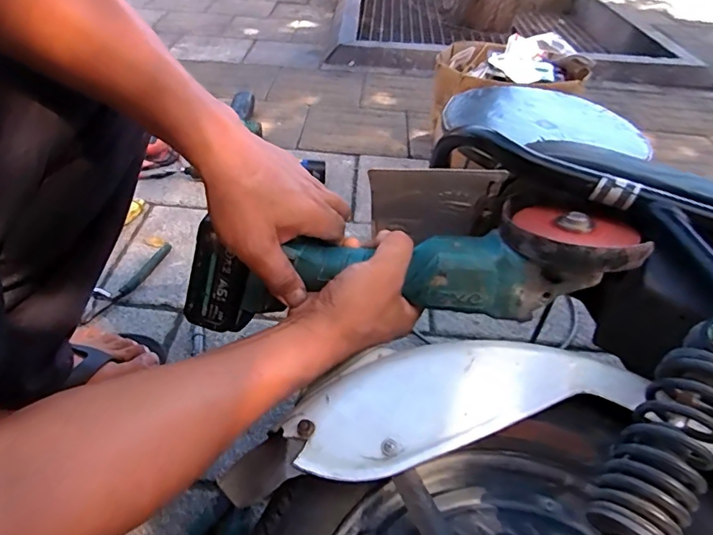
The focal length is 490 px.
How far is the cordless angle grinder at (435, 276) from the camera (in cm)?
41.5
